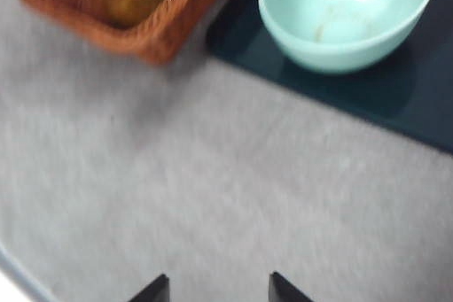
jaw alignment to the bowl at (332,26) = right: 9.6 centimetres, up: 7.9 centimetres
tool-frame up/down offset to the brown oval fruit = up: 10.2 centimetres
the bowl z distance from camera = 33.6 centimetres
the brown oval fruit axial distance ahead of gripper = 31.6 centimetres
the brown oval fruit L/R of the jaws = left
